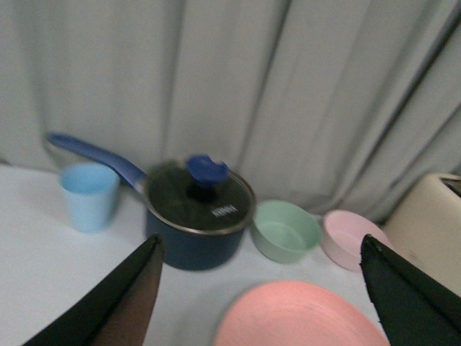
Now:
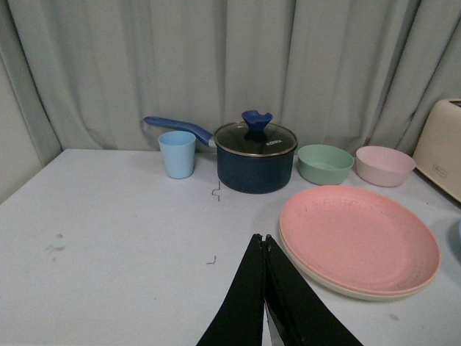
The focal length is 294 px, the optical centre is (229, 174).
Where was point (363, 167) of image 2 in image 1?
[331, 242]
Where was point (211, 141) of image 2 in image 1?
[139, 186]
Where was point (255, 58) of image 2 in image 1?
[218, 84]
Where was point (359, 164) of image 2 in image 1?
[326, 238]
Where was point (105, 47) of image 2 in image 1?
out of view
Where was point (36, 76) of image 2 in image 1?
out of view
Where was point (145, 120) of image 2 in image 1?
[49, 138]
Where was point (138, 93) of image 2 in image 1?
[40, 98]
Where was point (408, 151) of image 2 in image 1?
[380, 219]
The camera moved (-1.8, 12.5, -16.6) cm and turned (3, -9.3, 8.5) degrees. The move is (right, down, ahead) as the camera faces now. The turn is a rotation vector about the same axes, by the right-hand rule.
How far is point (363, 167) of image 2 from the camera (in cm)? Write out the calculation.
Same point in image 1: (331, 242)
Lens distortion: small
Corrected for the turn = (331, 242) rotated by (-3, 9.3, -8.5) degrees = (401, 243)
Disparity in y = 243 - 167 = 76 px
Pixels from centre = 243 - 174 = 69 px
Depth = (focal length * move down - pixels from centre * move ahead) / disparity = (294 * 12.5 - 69 * (-16.6)) / 76 = (3675 - (-1145.4)) / 76 = 4820.4 / 76 = 63.4 cm
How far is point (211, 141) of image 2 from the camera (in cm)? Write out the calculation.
Same point in image 1: (139, 186)
Lens distortion: small
Corrected for the turn = (139, 186) rotated by (-3, 9.3, -8.5) degrees = (192, 210)
Disparity in y = 210 - 141 = 69 px
Pixels from centre = 210 - 174 = 36 px
Depth = (focal length * move down - pixels from centre * move ahead) / disparity = (294 * 12.5 - 36 * (-16.6)) / 69 = (3675 - (-597.6)) / 69 = 4272.6 / 69 = 61.9 cm
